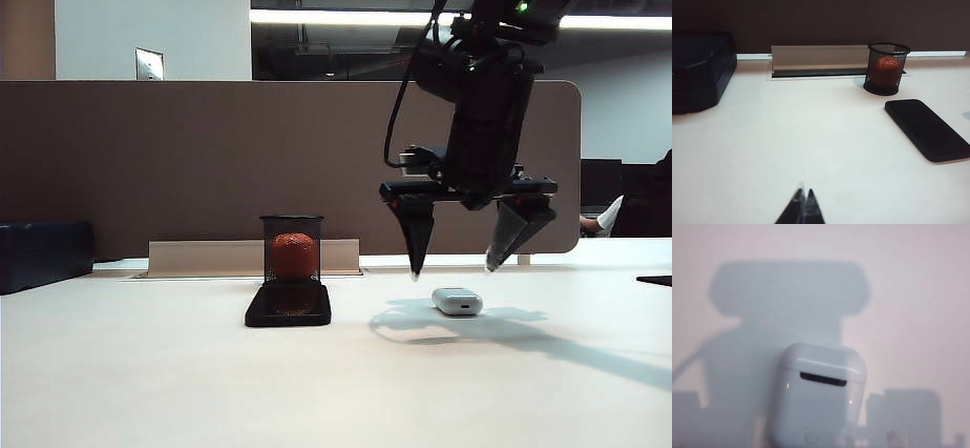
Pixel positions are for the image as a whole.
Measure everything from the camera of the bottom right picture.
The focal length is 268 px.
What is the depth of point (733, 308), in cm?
14.4
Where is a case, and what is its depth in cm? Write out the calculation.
Pixel: (818, 401)
Edge pixels: (772, 395), (860, 411)
Size in the image = sqrt((860 - 772)^2 + (411 - 395)^2) = 89 px
True size: about 4.3 cm
Distance from the camera = focal length * true size / size in the image = 268 * 4.3 / 89 = 12.9 cm
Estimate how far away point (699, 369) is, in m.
0.143
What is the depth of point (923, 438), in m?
0.145
